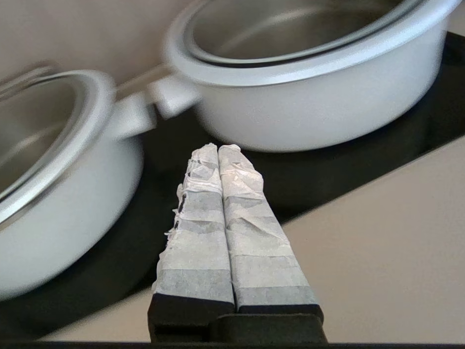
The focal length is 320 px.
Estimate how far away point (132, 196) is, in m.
0.421
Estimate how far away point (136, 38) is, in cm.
57.7
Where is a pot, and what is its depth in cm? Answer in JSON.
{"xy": [318, 109], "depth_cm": 32.3}
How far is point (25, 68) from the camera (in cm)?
55.1
